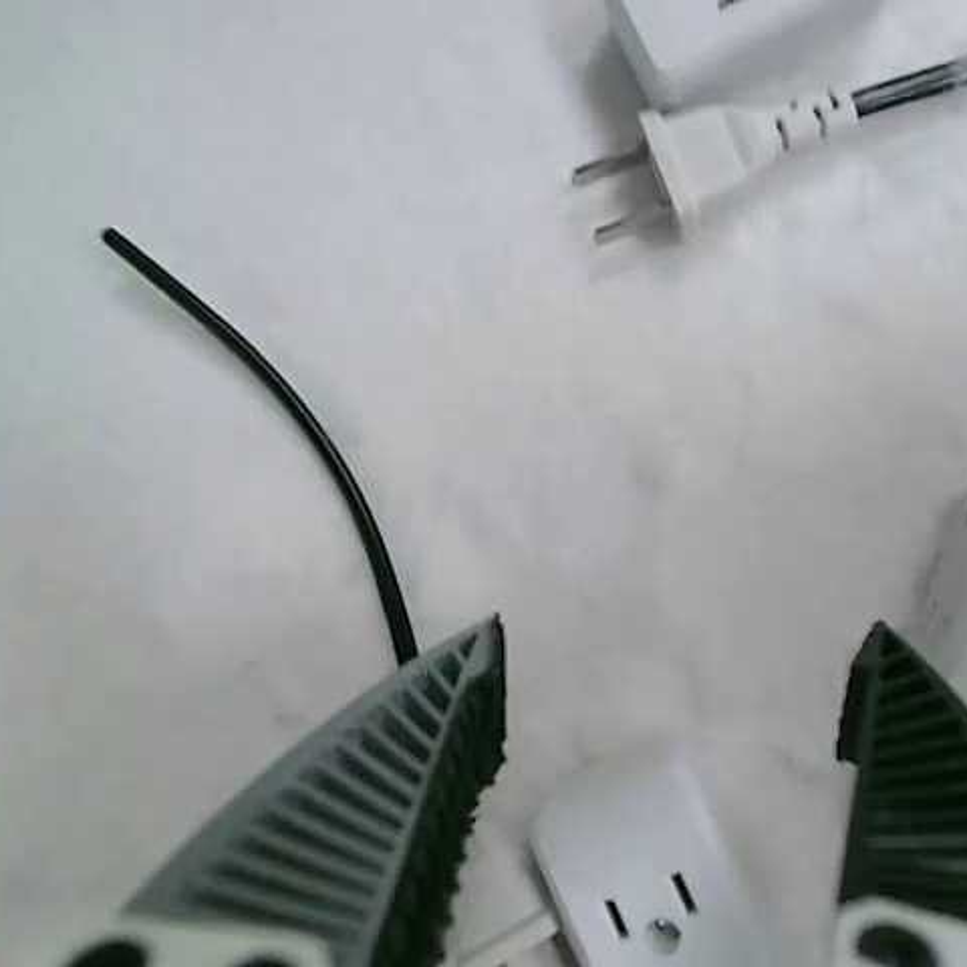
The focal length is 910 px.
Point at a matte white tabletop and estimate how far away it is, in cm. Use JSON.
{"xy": [154, 121], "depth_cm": 17.0}
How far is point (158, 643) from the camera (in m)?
0.170
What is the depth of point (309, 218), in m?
0.167
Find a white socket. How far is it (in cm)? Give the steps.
Position in the image: (635, 887)
Edges: (560, 922), (728, 846)
Apparent size = √((728 − 560)² + (922 − 846)²) = 184 px
Physical size ≈ 3.1 cm
Distance from the camera = focal length × physical size ÷ apparent size = 910 × 3.1 ÷ 184 = 15.3 cm
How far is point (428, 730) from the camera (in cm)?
10.7
